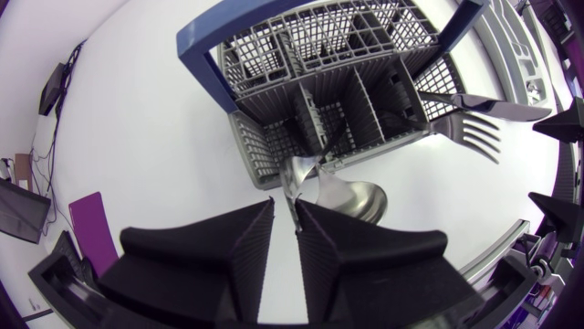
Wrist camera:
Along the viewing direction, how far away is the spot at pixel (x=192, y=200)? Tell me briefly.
Around 286 millimetres.
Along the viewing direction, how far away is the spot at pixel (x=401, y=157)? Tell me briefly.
Around 253 millimetres.
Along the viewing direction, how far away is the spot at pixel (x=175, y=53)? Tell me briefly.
Around 317 millimetres.
